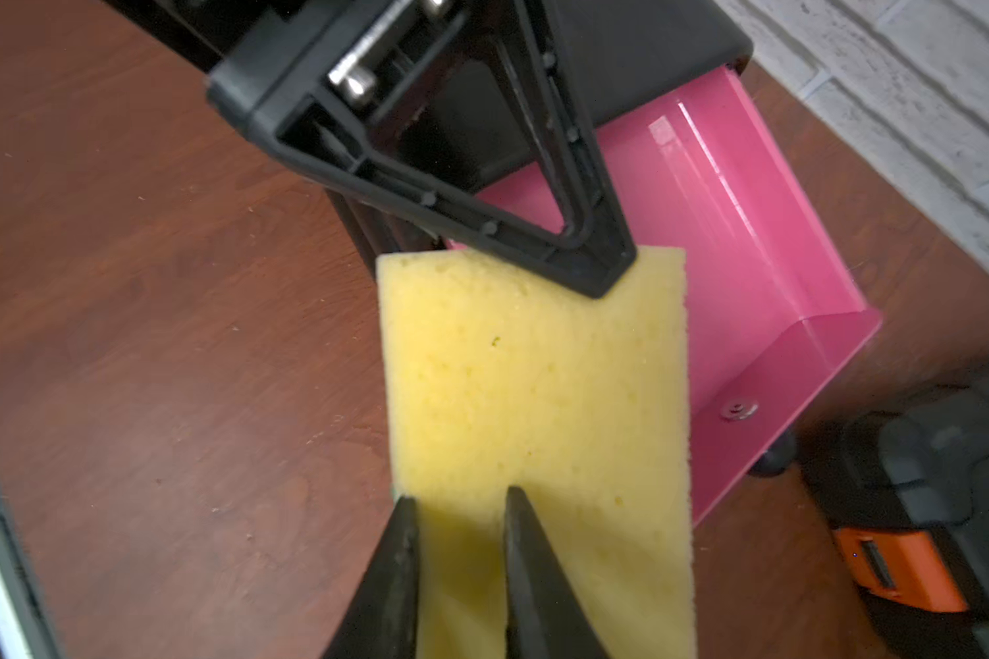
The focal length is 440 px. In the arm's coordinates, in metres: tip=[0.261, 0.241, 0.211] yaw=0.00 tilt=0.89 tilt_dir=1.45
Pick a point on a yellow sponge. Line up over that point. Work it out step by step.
Yellow sponge: at (534, 378)
Spot straight below the gripper: (468, 518)
Gap right in the image ≈ 0.011 m
Gap up in the image ≈ 0.026 m
Image right, in the arm's axes = (cos(yaw), sin(yaw)) = (cos(0.00), sin(0.00)) = (1.000, 0.000)
Image up, in the arm's axes = (-sin(yaw), cos(yaw)) = (0.000, 1.000)
Move = gap right * image right + gap up * image up = 0.011 * (1.000, 0.000) + 0.026 * (0.000, 1.000) = (0.011, 0.026) m
New position = tip + move = (0.261, 0.241) + (0.011, 0.026) = (0.272, 0.267) m
Length of the move = sqrt(0.011^2 + 0.026^2) = 0.028 m
Lined up before moving (within 0.02 m)? 0.028 >= 0.02, so no
